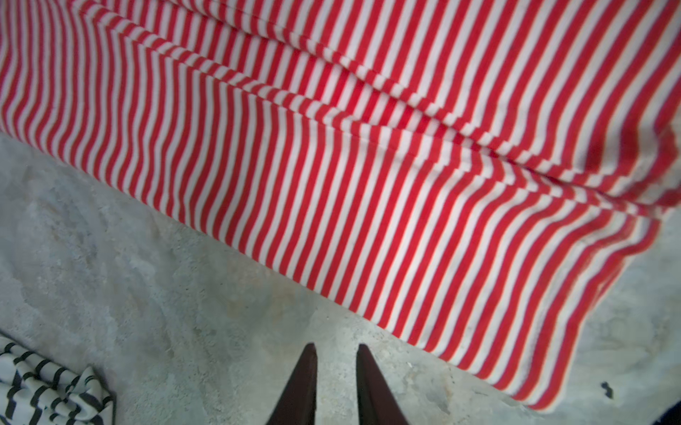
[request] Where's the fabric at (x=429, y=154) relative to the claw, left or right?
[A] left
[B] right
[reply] B
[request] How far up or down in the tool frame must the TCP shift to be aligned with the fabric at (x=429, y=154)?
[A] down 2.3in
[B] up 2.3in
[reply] B
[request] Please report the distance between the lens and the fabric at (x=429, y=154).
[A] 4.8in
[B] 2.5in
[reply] A
